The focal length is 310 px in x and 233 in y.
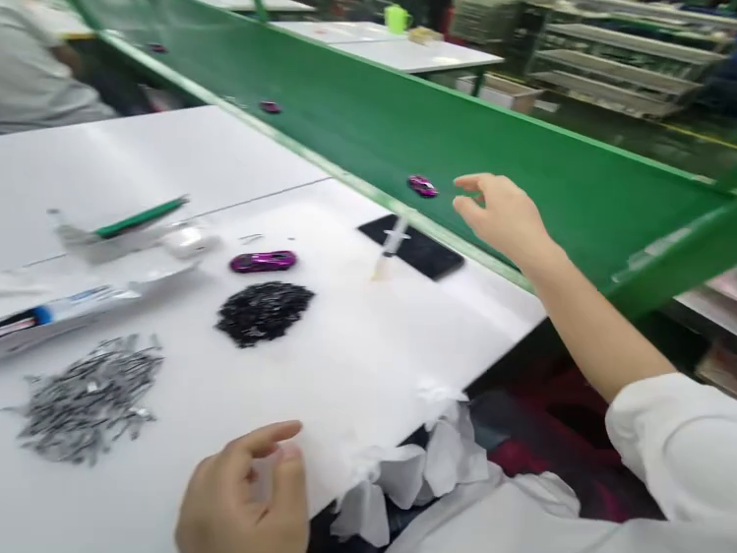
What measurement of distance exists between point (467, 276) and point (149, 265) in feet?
1.225

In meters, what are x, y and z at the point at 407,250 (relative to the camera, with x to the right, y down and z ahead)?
(0.053, -0.046, 0.406)

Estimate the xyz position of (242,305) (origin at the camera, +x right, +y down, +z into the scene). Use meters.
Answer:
(-0.126, 0.039, 0.347)

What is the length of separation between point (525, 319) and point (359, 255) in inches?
8.82

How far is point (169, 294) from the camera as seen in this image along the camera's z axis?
1.209 ft

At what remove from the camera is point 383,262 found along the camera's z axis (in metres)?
0.376

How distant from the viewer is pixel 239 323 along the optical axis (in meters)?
0.328

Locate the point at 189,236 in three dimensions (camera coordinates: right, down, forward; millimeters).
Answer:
(-216, -66, 424)

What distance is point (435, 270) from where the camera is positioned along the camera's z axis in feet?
1.241

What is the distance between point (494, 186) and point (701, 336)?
312mm

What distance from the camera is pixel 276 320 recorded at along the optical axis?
32.9 centimetres

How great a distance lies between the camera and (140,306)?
1.199 ft

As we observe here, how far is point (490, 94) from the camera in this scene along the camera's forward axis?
1328 mm

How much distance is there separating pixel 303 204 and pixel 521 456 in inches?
20.97

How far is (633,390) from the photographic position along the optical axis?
0.218m

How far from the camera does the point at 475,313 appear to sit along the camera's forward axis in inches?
13.10
